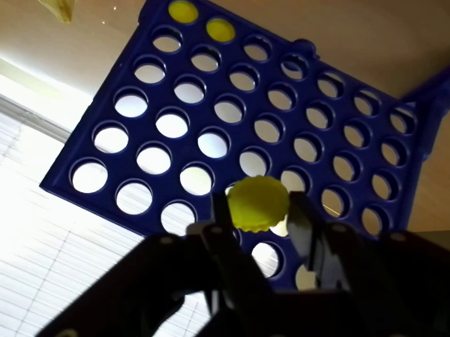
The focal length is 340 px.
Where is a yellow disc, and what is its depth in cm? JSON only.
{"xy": [257, 197], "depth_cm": 16.1}
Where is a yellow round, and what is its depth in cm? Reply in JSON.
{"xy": [220, 28], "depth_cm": 28.9}
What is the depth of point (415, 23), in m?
0.288
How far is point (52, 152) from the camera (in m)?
0.777
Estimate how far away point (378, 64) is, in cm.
34.1
